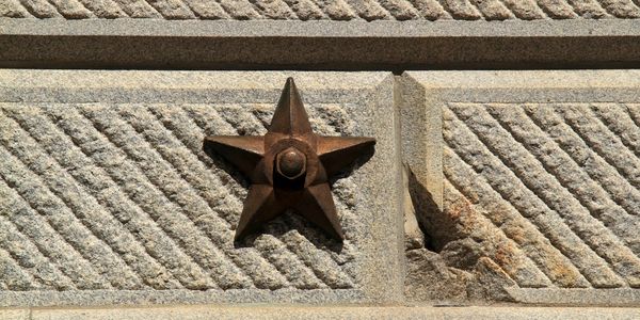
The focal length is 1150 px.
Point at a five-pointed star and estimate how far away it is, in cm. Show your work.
Position in the image: (289, 168)
Edges: (208, 153), (372, 146)
Span in the image = √((372 − 208)² + (153 − 146)²) = 164 px
Actual span ≈ 27.0 cm
Distance = focal length × actual span ÷ span in the image = 1150 × 27.0 ÷ 164 = 189.3 cm
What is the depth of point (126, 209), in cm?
189.9
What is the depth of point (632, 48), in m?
1.97
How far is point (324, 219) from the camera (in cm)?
189.3
